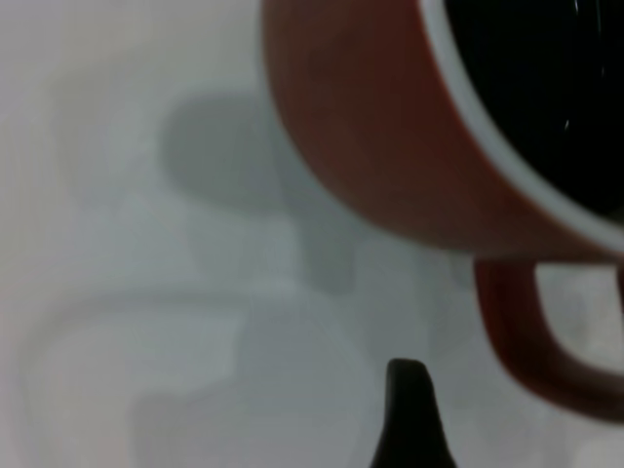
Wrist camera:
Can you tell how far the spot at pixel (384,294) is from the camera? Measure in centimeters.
I'd estimate 17.4 centimeters.
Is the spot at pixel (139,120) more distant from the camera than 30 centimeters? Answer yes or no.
no
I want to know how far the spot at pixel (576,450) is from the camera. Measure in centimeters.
Depth: 19.9 centimeters.
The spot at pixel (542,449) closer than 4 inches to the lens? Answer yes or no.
no
